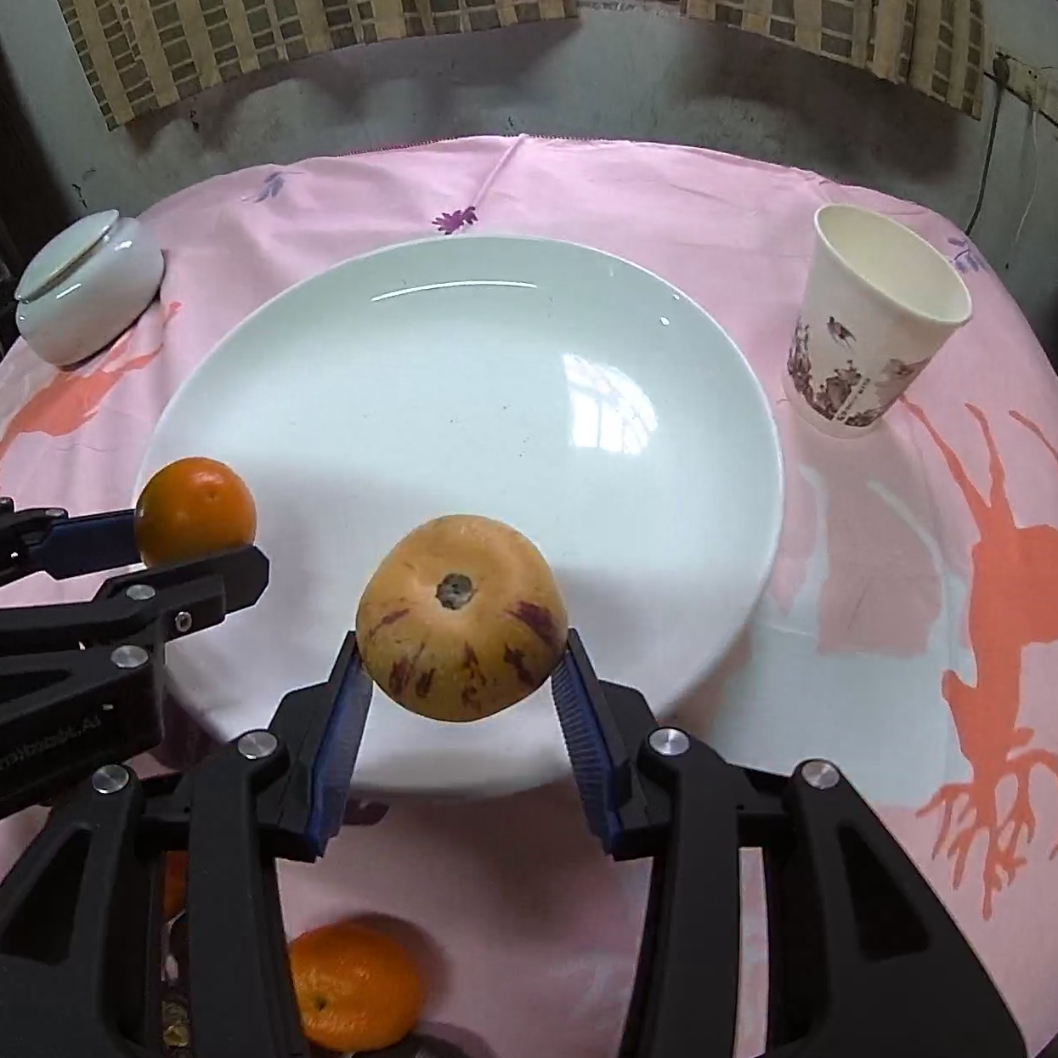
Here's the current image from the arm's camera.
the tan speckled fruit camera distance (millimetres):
98
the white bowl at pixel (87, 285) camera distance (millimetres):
282
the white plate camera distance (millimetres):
222
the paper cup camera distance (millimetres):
119
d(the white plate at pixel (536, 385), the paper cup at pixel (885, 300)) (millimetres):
149
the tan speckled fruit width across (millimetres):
43
